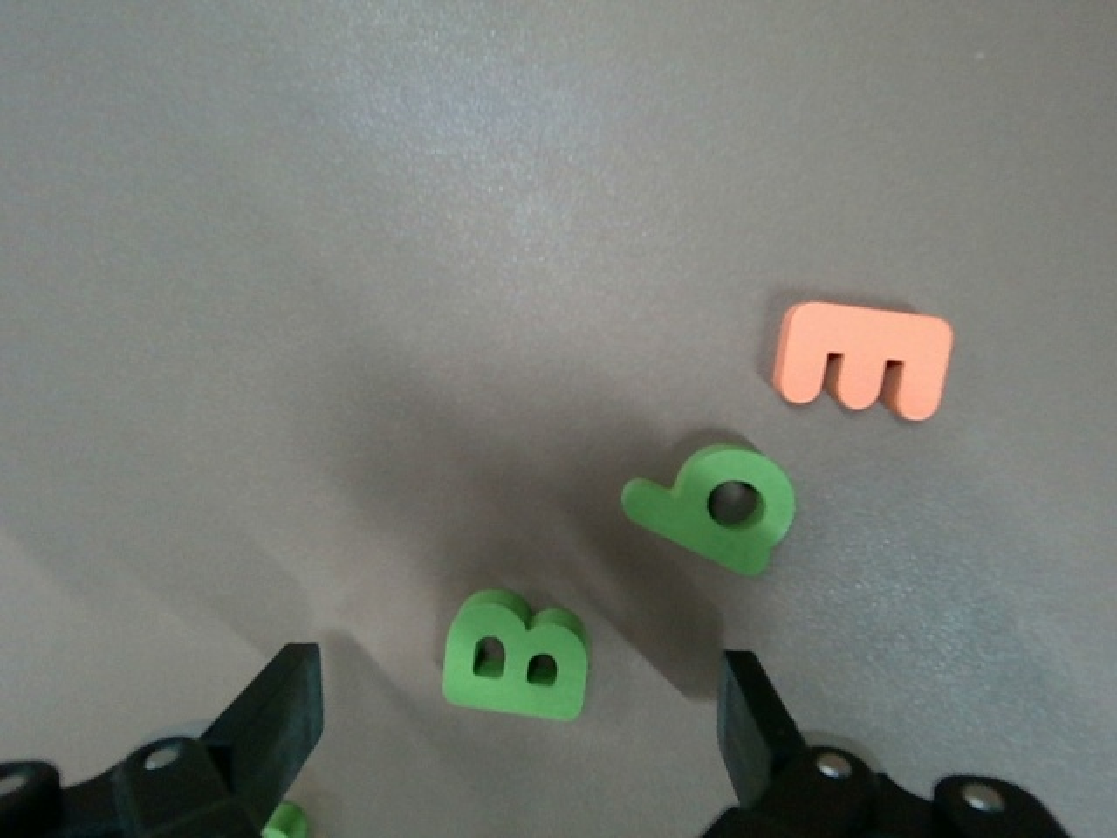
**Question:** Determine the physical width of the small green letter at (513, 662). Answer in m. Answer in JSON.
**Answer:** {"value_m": 0.031}

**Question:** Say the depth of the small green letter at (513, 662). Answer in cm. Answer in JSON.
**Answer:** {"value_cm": 14.8}

